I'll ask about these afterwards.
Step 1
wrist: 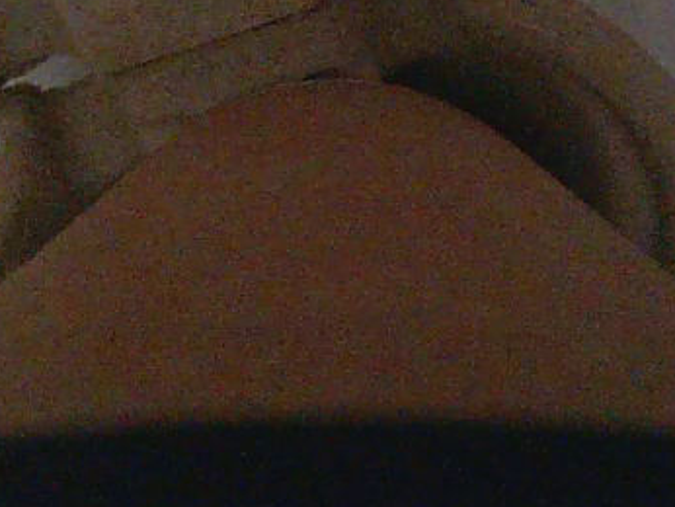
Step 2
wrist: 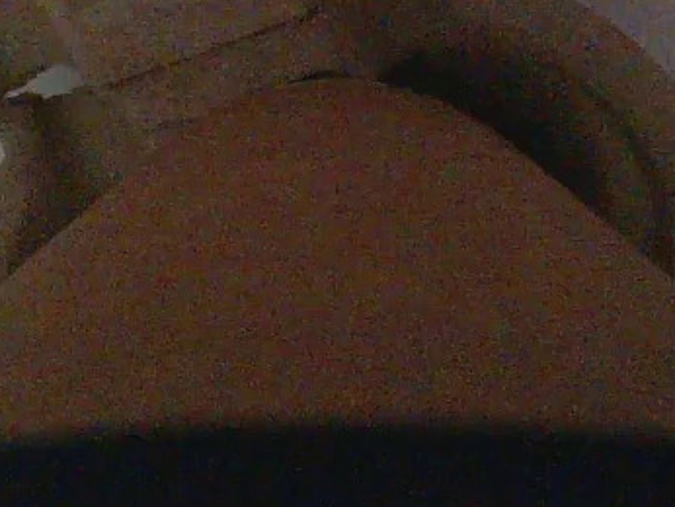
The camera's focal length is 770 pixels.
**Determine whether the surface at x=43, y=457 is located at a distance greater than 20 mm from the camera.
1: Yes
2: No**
1

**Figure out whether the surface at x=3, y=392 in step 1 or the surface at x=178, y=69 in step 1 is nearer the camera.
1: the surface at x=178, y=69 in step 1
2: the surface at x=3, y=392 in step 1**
2

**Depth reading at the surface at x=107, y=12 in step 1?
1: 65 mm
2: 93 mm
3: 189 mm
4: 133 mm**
2

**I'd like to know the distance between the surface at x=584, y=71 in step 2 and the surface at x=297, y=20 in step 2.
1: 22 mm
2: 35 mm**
2

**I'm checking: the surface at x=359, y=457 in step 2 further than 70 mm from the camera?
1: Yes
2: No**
2

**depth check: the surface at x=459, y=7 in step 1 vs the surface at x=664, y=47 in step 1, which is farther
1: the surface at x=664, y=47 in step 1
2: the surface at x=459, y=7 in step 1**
1

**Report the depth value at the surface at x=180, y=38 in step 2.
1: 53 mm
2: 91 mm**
2

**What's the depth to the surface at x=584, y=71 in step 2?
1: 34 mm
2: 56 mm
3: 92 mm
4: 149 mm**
3

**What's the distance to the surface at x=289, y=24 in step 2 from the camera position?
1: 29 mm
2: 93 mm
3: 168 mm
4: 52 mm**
2

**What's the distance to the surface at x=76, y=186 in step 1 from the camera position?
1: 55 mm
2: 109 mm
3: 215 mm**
2

